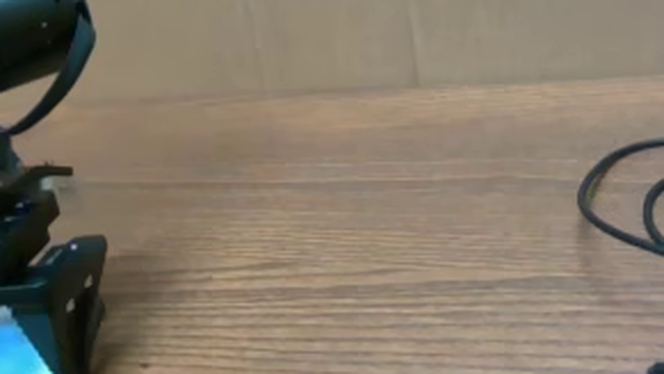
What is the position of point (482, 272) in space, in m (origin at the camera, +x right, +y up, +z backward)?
(0.082, -0.046, -0.421)

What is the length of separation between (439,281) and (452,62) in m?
0.266

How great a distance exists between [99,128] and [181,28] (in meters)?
0.130

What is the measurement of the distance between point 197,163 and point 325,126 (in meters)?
0.111

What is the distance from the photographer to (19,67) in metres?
0.331

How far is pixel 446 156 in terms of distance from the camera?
54.1cm

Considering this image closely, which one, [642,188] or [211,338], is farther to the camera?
[642,188]

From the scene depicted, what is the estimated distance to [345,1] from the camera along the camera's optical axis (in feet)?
2.053

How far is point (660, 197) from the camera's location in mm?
452

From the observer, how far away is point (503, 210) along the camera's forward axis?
46.8 cm

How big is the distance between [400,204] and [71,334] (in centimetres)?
23.1

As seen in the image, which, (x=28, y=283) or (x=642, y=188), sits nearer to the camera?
(x=28, y=283)

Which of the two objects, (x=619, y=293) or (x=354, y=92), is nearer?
(x=619, y=293)

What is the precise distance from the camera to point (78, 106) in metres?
0.775

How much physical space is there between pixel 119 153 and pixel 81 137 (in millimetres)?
75

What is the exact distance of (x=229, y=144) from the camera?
62.5cm

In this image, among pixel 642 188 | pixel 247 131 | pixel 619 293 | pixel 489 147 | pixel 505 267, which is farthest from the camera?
pixel 247 131

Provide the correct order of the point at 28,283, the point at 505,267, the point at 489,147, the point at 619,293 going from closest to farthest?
1. the point at 28,283
2. the point at 619,293
3. the point at 505,267
4. the point at 489,147

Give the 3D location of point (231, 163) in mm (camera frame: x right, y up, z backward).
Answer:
(-81, 20, -594)

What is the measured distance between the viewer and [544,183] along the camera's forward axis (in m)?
0.485

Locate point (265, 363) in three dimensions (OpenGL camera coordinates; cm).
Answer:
(-3.5, -9.0, -38.8)

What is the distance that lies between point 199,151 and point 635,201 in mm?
339

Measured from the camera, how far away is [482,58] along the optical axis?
2.035ft
